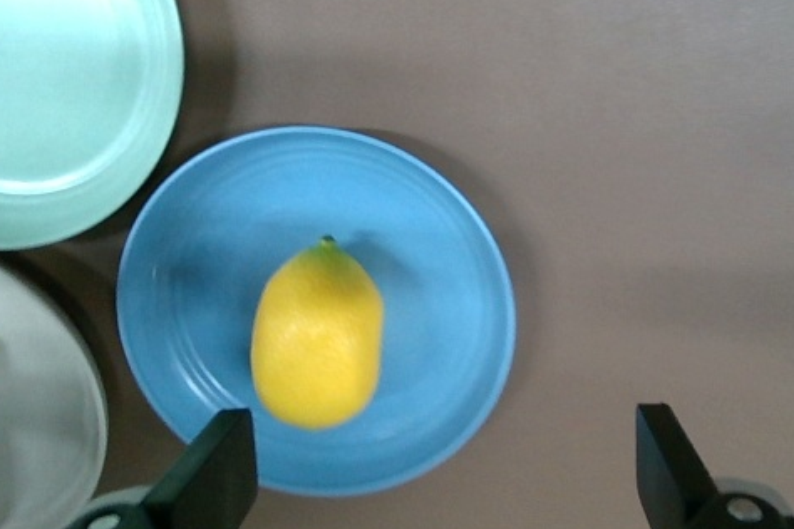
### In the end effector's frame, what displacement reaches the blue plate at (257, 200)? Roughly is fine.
0.10 m left, 0.03 m up, 0.17 m forward

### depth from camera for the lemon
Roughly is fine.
0.28 m

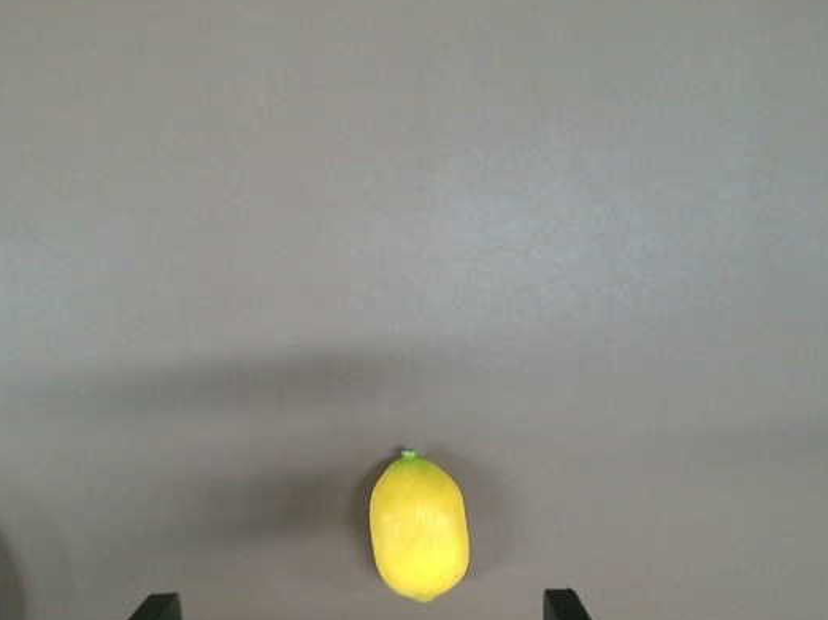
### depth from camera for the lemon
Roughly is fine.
0.36 m

